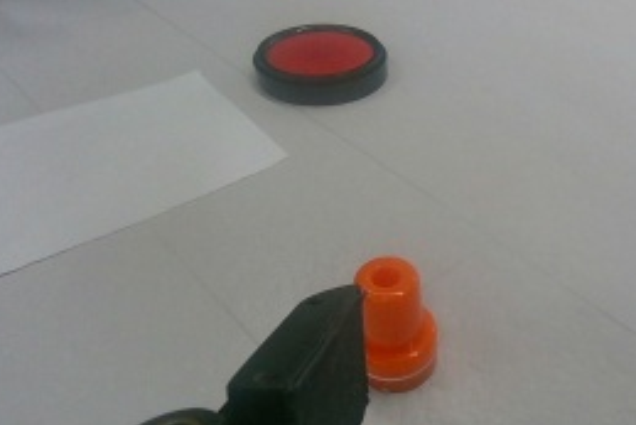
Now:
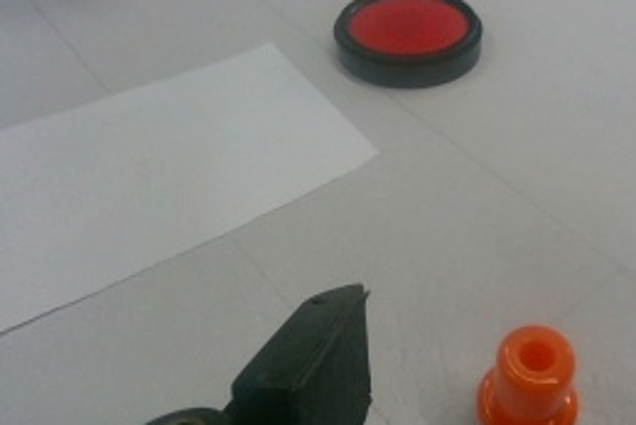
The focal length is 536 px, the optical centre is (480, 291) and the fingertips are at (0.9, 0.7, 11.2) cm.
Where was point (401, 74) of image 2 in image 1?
[313, 93]
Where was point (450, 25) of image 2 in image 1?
[358, 52]
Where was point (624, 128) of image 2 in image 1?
[509, 133]
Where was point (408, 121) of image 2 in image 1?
[318, 131]
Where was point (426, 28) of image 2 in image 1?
[335, 54]
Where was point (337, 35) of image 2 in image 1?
[256, 62]
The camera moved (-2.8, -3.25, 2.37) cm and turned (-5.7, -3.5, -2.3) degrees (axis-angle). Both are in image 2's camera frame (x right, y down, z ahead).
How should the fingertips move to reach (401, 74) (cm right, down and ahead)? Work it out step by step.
In image 1: (313, 93)
Lens distortion: small
Without the rotation = (313, 93) rotated by (5.7, 3.5, 2.3) degrees = (351, 28)
Shift in x = 351 − 401 = -50 px
Pixels from centre = 351 − 480 = -129 px
Depth = (focal length × move right − pixels from centre × move ahead) ÷ shift = (536 × (-2.8) − (-129) × 2.37) ÷ (-50) = (-1500.8 − (-305.73)) ÷ (-50) = -1195.07 ÷ (-50) = 23.9 cm
Right of the camera = (x − centre x) × depth ÷ focal length = (401 − 480) × 23.9 ÷ 536 = -3.5 cm
Down from the camera = (y − centre y) × depth ÷ focal length = (74 − 291) × 23.9 ÷ 536 = -9.7 cm
Offset = (right, down, depth) − fingertips = (-3.5, -9.7, 23.9) − (0.9, 0.7, 11.2) = (-4.4, -10.4, 12.7) cm
Would the fingertips close on that exact spot? no
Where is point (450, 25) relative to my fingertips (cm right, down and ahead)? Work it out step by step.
In image 1: (358, 52)
Lens distortion: small
Without the rotation = (358, 52) rotated by (5.7, 3.5, 2.3) degrees = (398, -16)
Shift in x = 398 − 450 = -52 px
Pixels from centre = 398 − 480 = -82 px
Depth = (focal length × move right − pixels from centre × move ahead) ÷ shift = (536 × (-2.8) − (-82) × 2.37) ÷ (-52) = (-1500.8 − (-194.34)) ÷ (-52) = -1306.46 ÷ (-52) = 25.1 cm
Right of the camera = (x − centre x) × depth ÷ focal length = (450 − 480) × 25.1 ÷ 536 = -1.4 cm
Down from the camera = (y − centre y) × depth ÷ focal length = (25 − 291) × 25.1 ÷ 536 = -12.5 cm
Offset = (right, down, depth) − fingertips = (-1.4, -12.5, 25.1) − (0.9, 0.7, 11.2) = (-2.3, -13.2, 13.9) cm
Would the fingertips close on that exact spot? no
